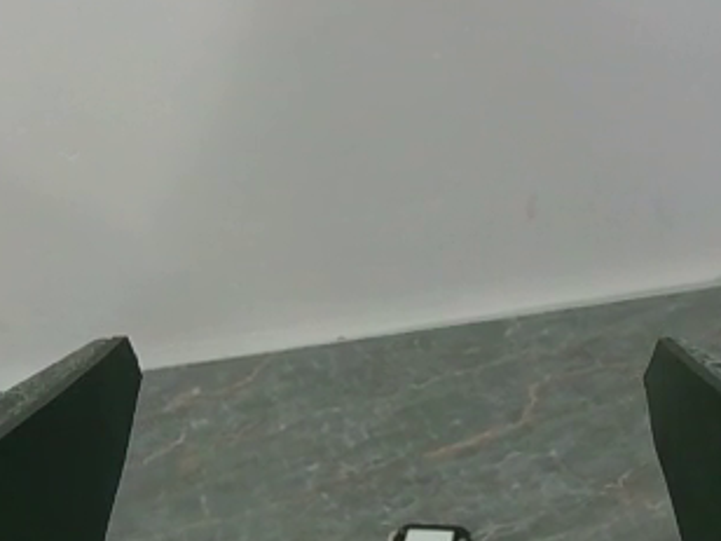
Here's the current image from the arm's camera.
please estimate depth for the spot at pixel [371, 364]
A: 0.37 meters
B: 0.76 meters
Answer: B
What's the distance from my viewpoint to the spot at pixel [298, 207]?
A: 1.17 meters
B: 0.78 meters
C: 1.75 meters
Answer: B
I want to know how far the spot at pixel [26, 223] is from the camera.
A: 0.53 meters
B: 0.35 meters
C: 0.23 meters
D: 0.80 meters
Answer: D
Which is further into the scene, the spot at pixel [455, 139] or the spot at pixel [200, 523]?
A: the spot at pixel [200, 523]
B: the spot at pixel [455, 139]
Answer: B
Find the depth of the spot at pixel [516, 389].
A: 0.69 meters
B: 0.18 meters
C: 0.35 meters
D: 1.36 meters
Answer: A
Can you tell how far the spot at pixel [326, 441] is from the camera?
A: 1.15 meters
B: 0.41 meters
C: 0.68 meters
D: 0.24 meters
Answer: C
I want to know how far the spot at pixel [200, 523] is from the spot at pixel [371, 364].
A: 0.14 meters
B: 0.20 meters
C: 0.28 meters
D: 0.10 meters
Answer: B
